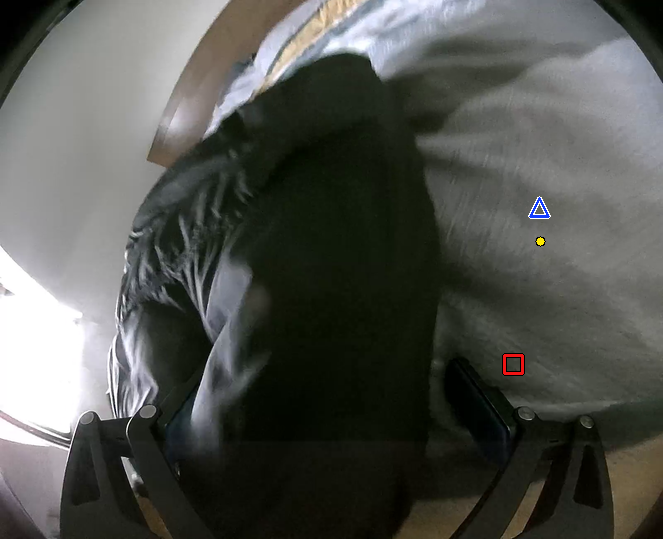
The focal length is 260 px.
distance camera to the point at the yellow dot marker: 0.074m.
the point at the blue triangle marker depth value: 0.076m.
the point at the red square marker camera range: 0.072m.
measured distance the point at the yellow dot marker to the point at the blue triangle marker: 0.015m.
